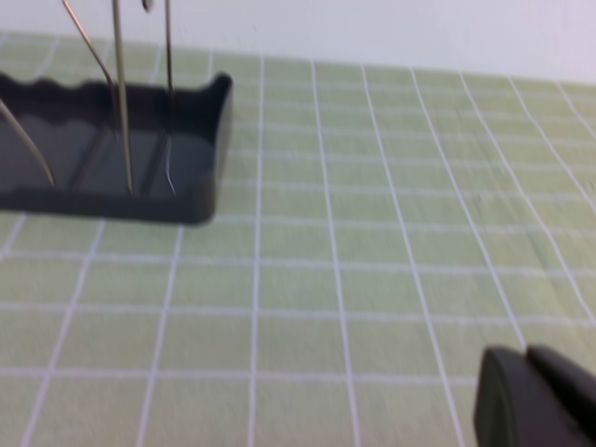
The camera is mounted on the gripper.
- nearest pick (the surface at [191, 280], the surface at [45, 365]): the surface at [45, 365]
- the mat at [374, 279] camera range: 0.35 m
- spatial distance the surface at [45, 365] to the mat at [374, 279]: 0.19 m
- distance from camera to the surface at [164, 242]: 0.35 m
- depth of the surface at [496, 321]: 0.34 m
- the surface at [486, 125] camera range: 0.51 m
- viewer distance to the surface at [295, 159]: 0.44 m
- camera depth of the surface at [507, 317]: 0.34 m
